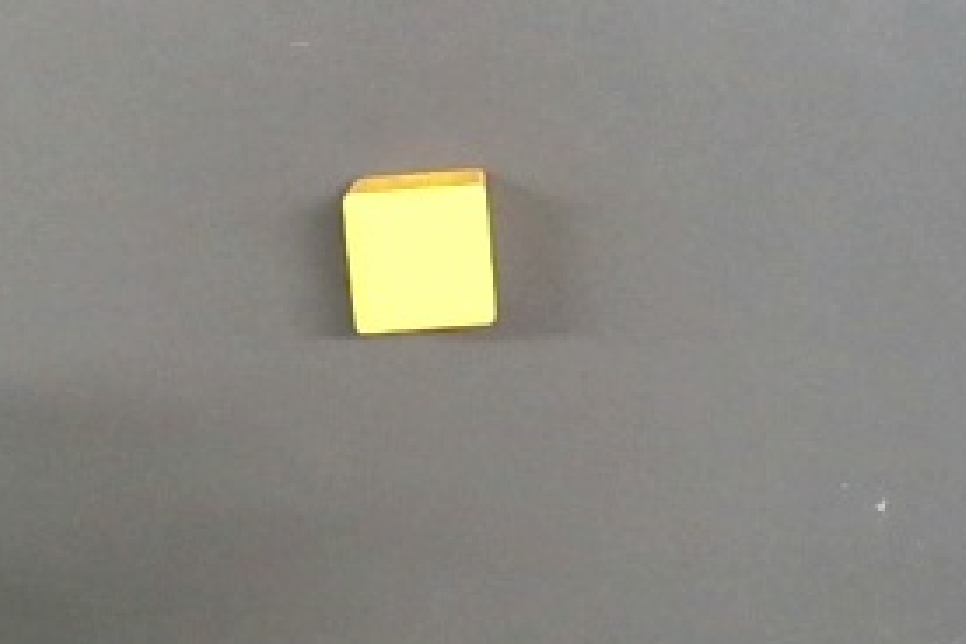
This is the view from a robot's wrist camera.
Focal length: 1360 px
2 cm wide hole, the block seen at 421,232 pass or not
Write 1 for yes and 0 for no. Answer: 0
